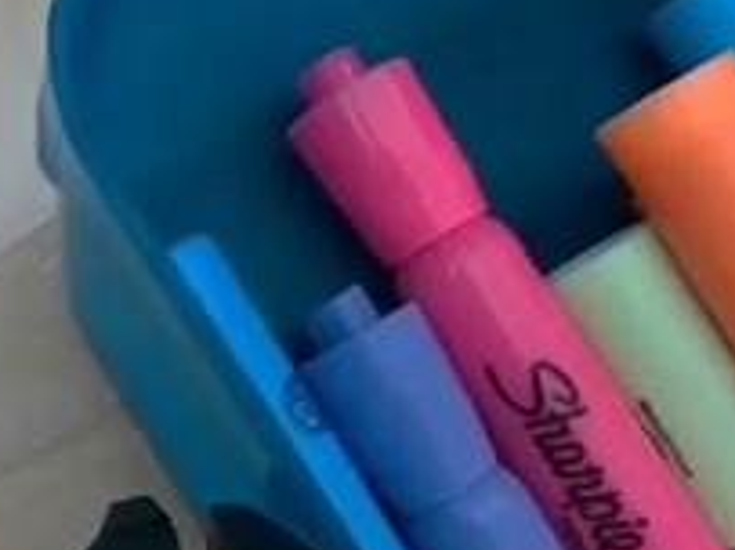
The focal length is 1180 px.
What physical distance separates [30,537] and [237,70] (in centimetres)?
6.6

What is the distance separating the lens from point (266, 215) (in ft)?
0.517

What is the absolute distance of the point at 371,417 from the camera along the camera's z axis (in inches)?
5.53

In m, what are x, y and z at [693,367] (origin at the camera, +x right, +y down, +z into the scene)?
(0.038, 0.012, 0.156)

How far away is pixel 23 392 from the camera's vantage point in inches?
6.05

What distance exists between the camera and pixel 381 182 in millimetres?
151

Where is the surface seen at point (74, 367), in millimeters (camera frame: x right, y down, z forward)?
(-40, 13, 157)

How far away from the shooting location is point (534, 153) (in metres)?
0.172

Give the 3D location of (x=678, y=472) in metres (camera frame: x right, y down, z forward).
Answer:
(0.036, 0.024, 0.155)

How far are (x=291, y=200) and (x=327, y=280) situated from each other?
0.038ft

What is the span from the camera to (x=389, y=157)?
151mm

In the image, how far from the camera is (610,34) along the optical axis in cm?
18.0

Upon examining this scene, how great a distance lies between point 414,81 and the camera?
0.155 meters

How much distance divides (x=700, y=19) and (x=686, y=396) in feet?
0.163

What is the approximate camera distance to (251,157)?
0.158m
